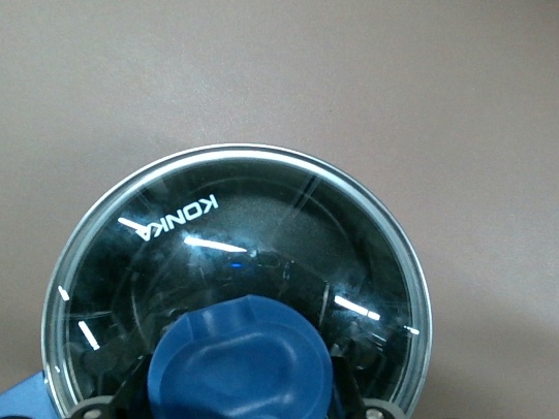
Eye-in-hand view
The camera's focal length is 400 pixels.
* **the blue knob near (241, 376)/pixel (59, 33) closer to camera:** the blue knob near (241, 376)
* **greater camera distance (pixel (88, 259), pixel (488, 4)):** pixel (488, 4)
* **pixel (316, 279) z-depth:** 0.17 metres
* **pixel (193, 40) camera range:** 0.26 metres
